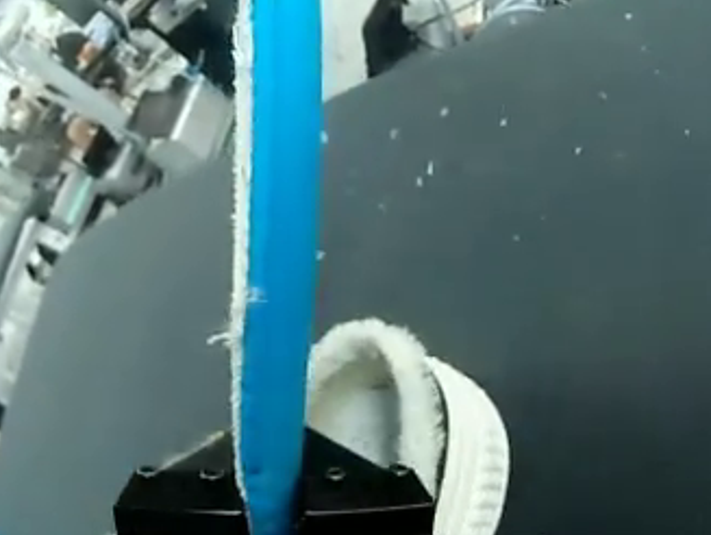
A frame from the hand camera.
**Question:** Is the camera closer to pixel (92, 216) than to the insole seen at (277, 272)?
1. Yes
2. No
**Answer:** 2

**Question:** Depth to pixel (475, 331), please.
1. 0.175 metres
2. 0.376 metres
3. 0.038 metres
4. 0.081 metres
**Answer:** 1

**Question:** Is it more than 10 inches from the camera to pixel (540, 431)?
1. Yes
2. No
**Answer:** 2

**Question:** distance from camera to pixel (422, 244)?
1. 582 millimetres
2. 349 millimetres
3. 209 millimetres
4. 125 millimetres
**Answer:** 3

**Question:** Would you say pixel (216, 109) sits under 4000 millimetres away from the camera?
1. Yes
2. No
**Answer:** 1

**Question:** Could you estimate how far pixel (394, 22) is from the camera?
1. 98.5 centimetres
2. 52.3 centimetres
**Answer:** 1

